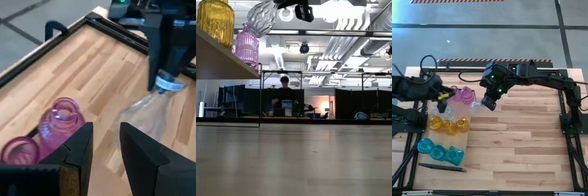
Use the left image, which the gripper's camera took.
Operator: gripper has to go left to reach the pink vases @ (60, 119)? Write 1 for yes and 0 for no.
Robot: 1
Operator: How far ahead of the fingertips, along the gripper's axis, is the pink vases @ (60, 119) in millimetres?
Robot: Looking down the gripper's axis, the fingertips are behind the pink vases @ (60, 119) by 74 mm.
